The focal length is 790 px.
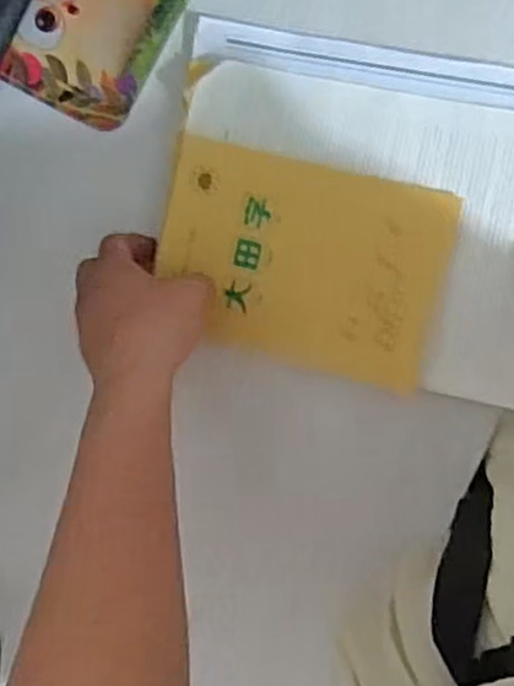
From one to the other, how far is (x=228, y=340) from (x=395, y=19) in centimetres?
24.2

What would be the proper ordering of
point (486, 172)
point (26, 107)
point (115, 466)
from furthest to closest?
point (26, 107) → point (486, 172) → point (115, 466)

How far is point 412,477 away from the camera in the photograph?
504 mm

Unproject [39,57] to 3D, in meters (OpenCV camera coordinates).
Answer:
(-0.153, -0.201, 0.547)

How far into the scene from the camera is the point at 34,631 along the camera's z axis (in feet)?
1.21

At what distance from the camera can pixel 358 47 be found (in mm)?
500

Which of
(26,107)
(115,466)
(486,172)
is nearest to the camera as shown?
(115,466)

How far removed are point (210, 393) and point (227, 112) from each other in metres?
0.18

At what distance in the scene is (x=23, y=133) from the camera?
0.55m

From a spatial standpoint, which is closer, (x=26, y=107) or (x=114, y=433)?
(x=114, y=433)

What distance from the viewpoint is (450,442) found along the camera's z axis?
50.3 cm

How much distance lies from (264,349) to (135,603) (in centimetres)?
18.6

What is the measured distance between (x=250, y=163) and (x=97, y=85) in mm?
130

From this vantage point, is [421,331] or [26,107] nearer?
[421,331]

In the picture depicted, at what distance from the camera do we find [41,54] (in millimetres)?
547

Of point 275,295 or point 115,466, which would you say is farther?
point 275,295

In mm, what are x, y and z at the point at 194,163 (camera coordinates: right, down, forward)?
(-41, -117, 508)

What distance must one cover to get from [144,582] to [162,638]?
2.7 centimetres

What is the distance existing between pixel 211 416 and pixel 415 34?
0.29 metres

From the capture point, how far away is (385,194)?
490 millimetres

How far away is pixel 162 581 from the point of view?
1.305 ft

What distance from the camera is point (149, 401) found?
0.42 metres

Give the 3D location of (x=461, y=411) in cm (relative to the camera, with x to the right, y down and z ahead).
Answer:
(13.1, 4.3, 50.1)
